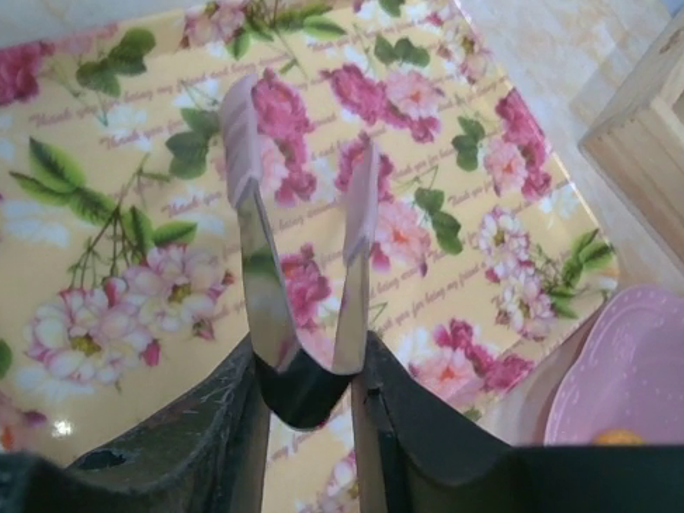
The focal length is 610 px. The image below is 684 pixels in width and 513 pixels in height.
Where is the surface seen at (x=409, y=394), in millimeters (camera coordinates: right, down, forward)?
(11, 23, 101)

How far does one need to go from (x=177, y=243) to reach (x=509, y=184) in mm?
187

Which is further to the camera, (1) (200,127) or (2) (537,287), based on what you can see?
(2) (537,287)

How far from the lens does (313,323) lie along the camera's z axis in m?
0.25

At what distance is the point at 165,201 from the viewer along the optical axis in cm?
23.8

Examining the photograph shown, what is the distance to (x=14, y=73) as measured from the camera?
0.725 ft

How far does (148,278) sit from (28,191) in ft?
0.17

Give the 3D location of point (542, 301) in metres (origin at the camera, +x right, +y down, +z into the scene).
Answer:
(0.104, 0.023, 0.317)

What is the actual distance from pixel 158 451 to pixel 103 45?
20.9 cm

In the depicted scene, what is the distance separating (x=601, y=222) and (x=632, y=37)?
0.18 meters

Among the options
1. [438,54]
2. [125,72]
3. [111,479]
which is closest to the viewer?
[111,479]

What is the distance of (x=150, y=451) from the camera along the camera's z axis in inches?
2.98

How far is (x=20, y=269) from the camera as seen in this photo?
0.21 m

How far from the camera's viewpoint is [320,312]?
253 mm

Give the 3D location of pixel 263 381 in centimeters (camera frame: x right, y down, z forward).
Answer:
(-1.5, 2.4, 11.7)

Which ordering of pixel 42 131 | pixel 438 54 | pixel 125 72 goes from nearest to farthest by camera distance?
pixel 42 131, pixel 125 72, pixel 438 54

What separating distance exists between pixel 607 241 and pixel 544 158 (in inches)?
2.24

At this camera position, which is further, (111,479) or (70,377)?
(70,377)

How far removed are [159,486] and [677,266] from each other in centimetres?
40.4

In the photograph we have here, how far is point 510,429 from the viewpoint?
0.932ft

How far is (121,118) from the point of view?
0.792 feet

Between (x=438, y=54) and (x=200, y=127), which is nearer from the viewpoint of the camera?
(x=200, y=127)

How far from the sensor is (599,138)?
1.196 ft
